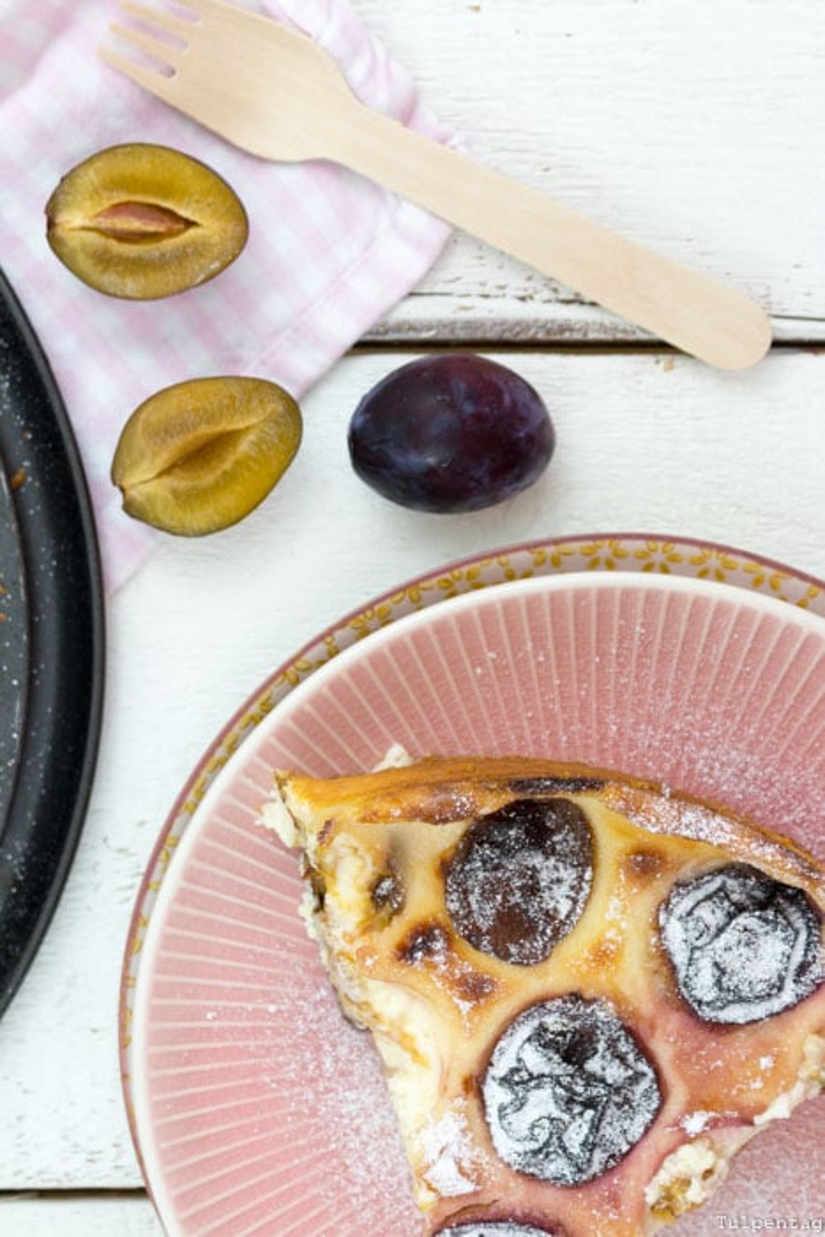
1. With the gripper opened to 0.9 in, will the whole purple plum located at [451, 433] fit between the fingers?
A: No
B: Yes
A
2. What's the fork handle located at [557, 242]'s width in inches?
0.6 in.
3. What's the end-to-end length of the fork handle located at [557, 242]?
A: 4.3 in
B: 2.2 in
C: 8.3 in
A
